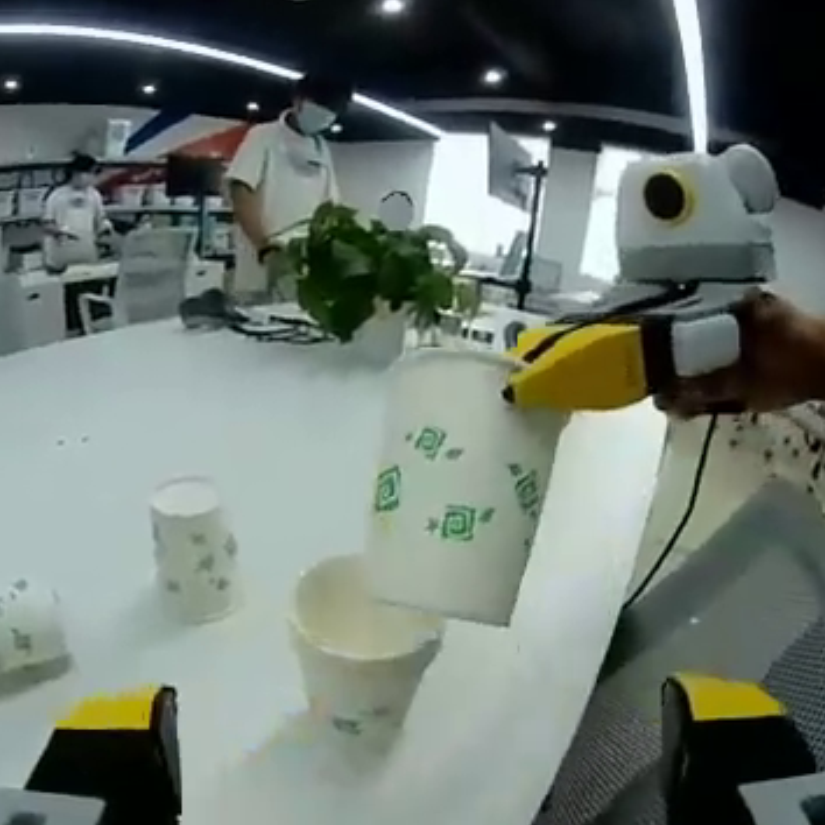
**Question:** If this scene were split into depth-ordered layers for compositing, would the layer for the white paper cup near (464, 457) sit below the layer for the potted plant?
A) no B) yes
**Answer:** A) no

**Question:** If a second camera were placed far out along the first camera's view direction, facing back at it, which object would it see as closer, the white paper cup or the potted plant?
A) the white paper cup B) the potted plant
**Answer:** B) the potted plant

